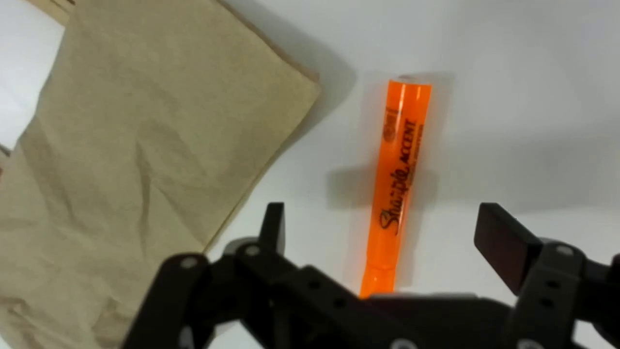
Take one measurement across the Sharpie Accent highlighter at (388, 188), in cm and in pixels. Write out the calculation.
True span ~ 1.6 cm
Edges: (374, 187), (410, 192)
Span in pixels = sqrt((410 - 374)**2 + (192 - 187)**2) = 36 px
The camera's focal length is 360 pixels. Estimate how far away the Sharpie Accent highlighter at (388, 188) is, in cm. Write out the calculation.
Distance = focal length * true span / span in pixels = 360 * 1.6 / 36 = 16.0 cm
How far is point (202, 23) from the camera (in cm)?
14.3
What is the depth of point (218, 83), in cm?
15.2
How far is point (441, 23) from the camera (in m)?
0.15
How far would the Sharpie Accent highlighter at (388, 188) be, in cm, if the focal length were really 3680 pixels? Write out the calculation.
Distance = focal length * true span / span in pixels = 3680 * 1.6 / 36 = 163.6 cm
